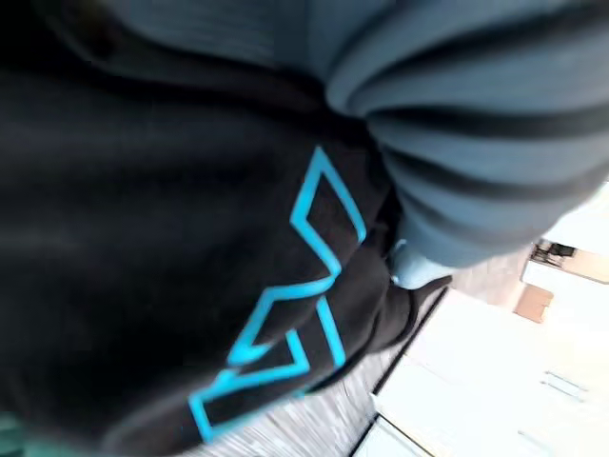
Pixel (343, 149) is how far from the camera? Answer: Approximately 7.8 cm.
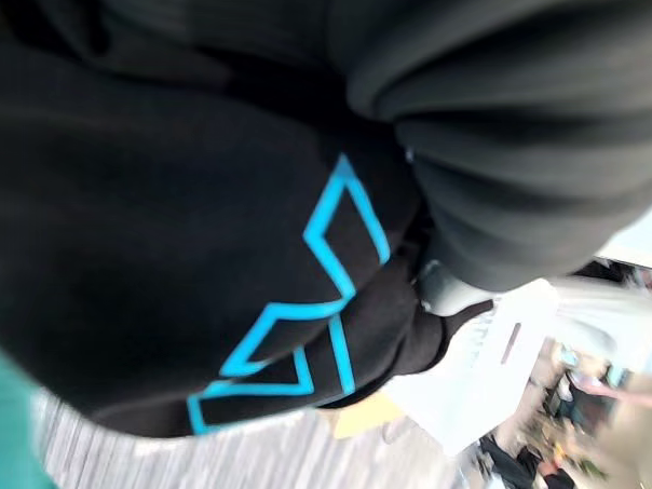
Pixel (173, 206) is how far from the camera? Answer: Approximately 7.1 cm.
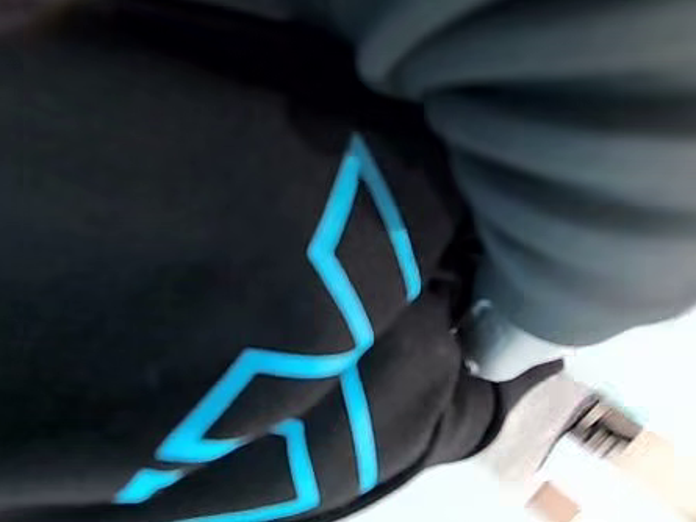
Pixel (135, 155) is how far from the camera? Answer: Approximately 6.2 cm.
